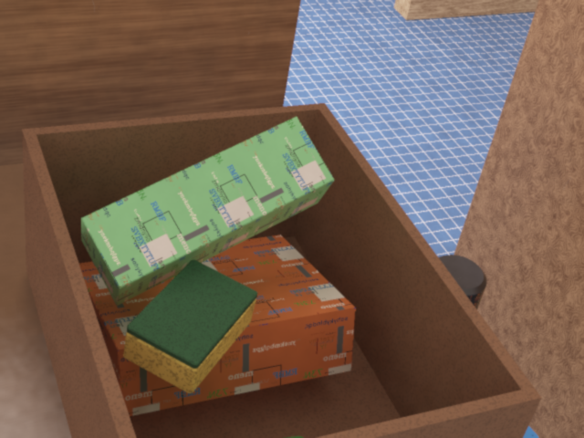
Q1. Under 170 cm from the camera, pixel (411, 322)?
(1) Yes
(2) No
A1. (1)

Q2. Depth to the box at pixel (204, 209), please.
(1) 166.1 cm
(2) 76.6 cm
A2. (2)

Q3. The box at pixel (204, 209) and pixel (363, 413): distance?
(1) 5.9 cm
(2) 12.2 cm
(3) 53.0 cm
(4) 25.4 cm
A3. (4)

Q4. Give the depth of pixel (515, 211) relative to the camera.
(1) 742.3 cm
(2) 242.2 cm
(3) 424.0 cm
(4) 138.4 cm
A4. (4)

